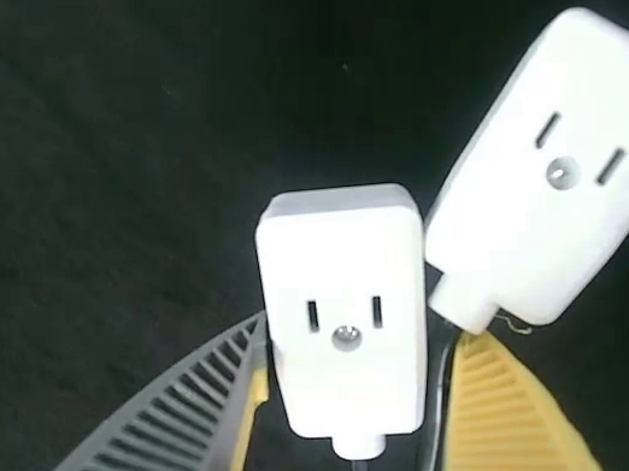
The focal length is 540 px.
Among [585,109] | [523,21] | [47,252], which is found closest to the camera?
[585,109]

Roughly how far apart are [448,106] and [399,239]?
0.077 m

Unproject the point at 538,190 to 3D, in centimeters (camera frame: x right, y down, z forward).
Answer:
(4.4, -0.9, 10.9)

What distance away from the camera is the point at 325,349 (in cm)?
12.5

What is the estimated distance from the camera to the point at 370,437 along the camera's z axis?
0.420ft

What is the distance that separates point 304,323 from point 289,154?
77 mm

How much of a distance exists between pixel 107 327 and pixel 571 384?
0.573ft

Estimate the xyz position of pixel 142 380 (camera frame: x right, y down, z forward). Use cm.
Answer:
(-6.9, 5.8, 21.7)

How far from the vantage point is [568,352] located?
0.190 metres

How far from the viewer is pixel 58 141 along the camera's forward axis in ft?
0.634

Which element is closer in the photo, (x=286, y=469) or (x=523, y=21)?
(x=523, y=21)

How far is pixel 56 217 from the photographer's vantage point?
202 mm

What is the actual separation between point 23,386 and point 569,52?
0.233 meters

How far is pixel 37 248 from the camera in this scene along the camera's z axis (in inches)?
8.14

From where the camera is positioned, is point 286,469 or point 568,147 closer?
point 568,147

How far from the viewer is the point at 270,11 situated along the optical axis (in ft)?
0.561

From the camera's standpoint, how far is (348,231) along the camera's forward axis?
0.370 feet

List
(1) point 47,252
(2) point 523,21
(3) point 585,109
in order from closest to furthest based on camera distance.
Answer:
1. (3) point 585,109
2. (2) point 523,21
3. (1) point 47,252

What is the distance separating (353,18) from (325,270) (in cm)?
9.0

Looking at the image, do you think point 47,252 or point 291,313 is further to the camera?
point 47,252

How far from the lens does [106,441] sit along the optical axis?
0.089 m

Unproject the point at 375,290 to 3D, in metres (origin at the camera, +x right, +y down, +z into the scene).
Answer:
(0.013, 0.012, 0.118)

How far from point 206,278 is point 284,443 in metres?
0.076
